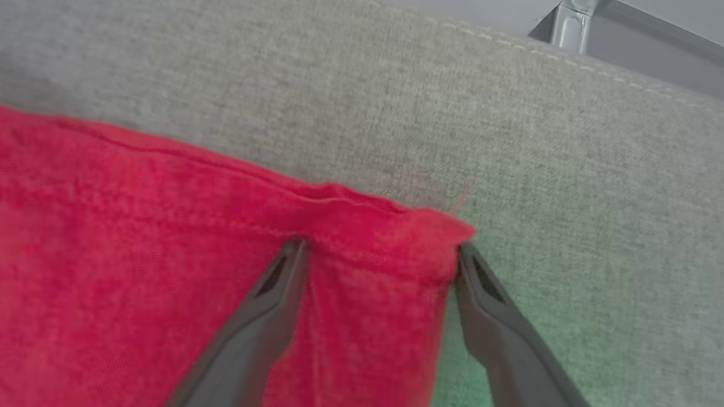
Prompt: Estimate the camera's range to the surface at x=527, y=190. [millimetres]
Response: 130 millimetres.

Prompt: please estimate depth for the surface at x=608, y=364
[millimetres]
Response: 127 millimetres.

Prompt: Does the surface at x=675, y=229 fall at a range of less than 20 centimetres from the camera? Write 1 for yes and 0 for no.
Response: 1

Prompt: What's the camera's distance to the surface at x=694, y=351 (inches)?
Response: 5.1 inches.

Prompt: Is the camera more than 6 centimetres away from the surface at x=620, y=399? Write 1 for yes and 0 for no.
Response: 1

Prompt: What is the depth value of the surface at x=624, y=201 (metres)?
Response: 0.134 metres.

